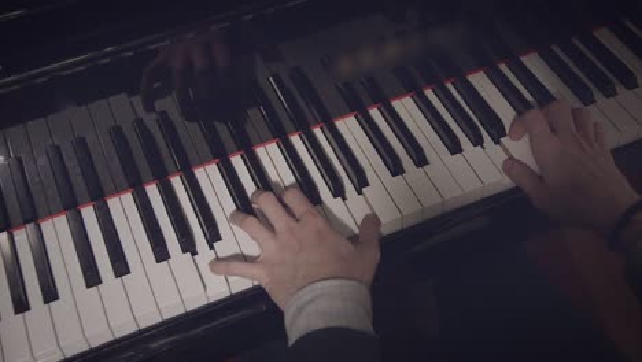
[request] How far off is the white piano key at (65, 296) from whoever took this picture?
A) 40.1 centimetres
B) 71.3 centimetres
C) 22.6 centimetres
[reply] B) 71.3 centimetres
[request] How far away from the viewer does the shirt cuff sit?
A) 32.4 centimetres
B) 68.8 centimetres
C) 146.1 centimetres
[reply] B) 68.8 centimetres
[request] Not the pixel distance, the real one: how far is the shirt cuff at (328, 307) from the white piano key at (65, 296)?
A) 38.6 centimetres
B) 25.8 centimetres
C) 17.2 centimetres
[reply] B) 25.8 centimetres
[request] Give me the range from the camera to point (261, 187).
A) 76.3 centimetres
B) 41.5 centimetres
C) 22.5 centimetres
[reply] A) 76.3 centimetres
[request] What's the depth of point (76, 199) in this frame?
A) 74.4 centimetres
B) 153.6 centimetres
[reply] A) 74.4 centimetres
